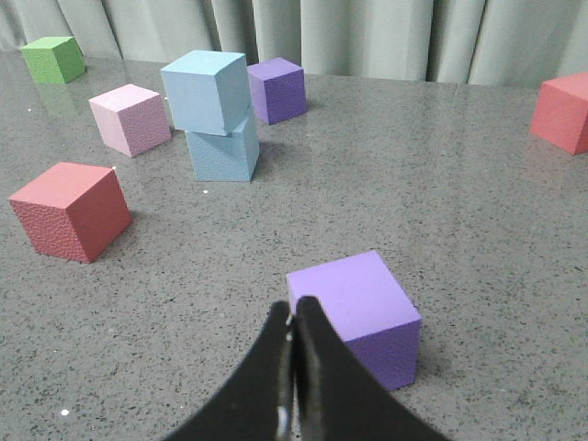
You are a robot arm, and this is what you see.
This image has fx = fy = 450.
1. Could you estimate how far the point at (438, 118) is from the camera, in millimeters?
approximately 568mm
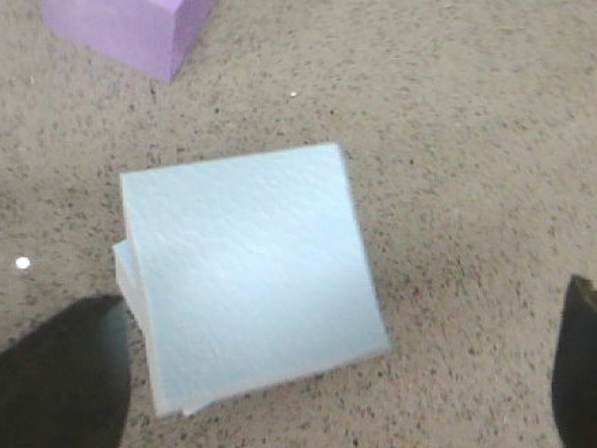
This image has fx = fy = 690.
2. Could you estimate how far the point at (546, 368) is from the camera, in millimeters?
approximately 318mm
